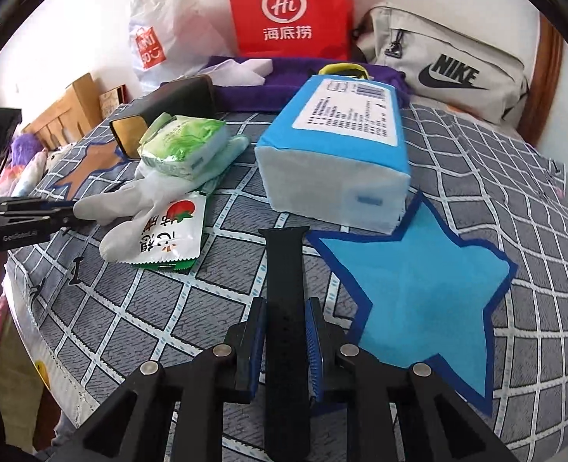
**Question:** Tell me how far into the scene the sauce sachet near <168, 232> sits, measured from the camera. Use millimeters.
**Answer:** 151mm

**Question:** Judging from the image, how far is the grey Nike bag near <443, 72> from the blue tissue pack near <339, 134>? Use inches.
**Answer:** 14in

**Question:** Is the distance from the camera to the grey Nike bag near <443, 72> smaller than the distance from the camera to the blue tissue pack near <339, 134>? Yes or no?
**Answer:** no

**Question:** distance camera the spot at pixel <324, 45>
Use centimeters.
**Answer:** 34cm

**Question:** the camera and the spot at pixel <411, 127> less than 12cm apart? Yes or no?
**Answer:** no

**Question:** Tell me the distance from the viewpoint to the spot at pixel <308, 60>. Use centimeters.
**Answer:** 37cm

